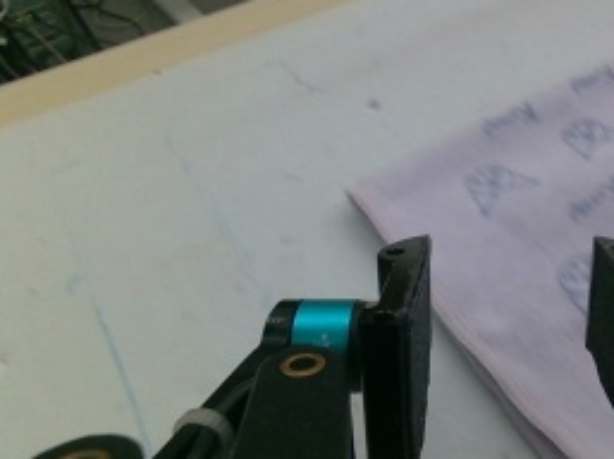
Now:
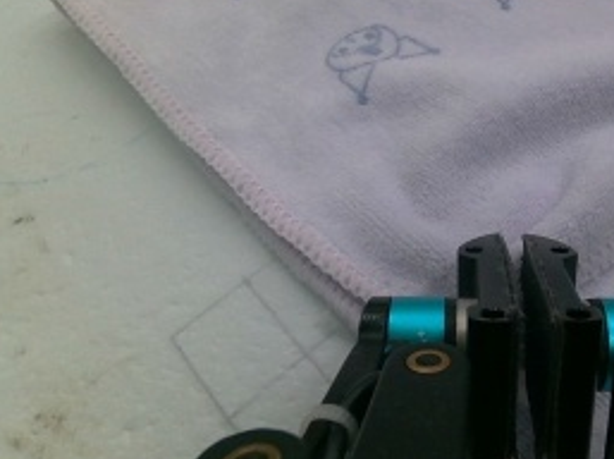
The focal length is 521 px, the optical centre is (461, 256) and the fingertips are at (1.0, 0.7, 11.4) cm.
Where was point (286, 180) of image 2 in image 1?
[535, 379]
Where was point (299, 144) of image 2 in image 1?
[544, 352]
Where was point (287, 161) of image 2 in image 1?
[536, 363]
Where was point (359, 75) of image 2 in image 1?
[584, 298]
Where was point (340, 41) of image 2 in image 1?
[568, 267]
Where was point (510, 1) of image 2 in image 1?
out of view
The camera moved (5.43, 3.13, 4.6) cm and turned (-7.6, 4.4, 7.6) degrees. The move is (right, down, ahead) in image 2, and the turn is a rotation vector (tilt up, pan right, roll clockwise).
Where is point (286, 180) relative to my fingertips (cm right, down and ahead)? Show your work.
Match in image 1: (535, 379)
Lens distortion: small
With the camera's turn undone = (535, 379) rotated by (7.6, -4.4, -7.6) degrees = (504, 299)
Shift in x = 504 - 286 = 218 px
Pixels from centre = 504 - 461 = 43 px
Depth = (focal length * move right - pixels from centre * move ahead) / shift = (521 * 5.43 - 43 * 4.6) / 218 = (2829.03 - 197.8) / 218 = 2631.23 / 218 = 12.1 cm
Right of the camera = (x - centre x) * depth / focal length = (286 - 461) * 12.1 / 521 = -4.1 cm
Down from the camera = (y - centre y) * depth / focal length = (180 - 256) * 12.1 / 521 = -1.8 cm
Offset = (right, down, depth) - fingertips = (-4.1, -1.8, 12.1) - (1.0, 0.7, 11.4) = (-5.1, -2.5, 0.7) cm
Between the fingers? no
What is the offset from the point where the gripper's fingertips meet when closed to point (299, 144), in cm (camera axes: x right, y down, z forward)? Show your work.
Match in image 1: (544, 352)
Lens distortion: small
With the camera's turn undone = (544, 352) rotated by (7.6, -4.4, -7.6) degrees = (510, 273)
Shift in x = 510 - 299 = 211 px
Pixels from centre = 510 - 461 = 49 px
Depth = (focal length * move right - pixels from centre * move ahead) / shift = (521 * 5.43 - 49 * 4.6) / 211 = (2829.03 - 225.4) / 211 = 2603.63 / 211 = 12.3 cm
Right of the camera = (x - centre x) * depth / focal length = (299 - 461) * 12.3 / 521 = -3.8 cm
Down from the camera = (y - centre y) * depth / focal length = (144 - 256) * 12.3 / 521 = -2.6 cm
Offset = (right, down, depth) - fingertips = (-3.8, -2.6, 12.3) - (1.0, 0.7, 11.4) = (-4.8, -3.3, 0.9) cm
Between the fingers? no
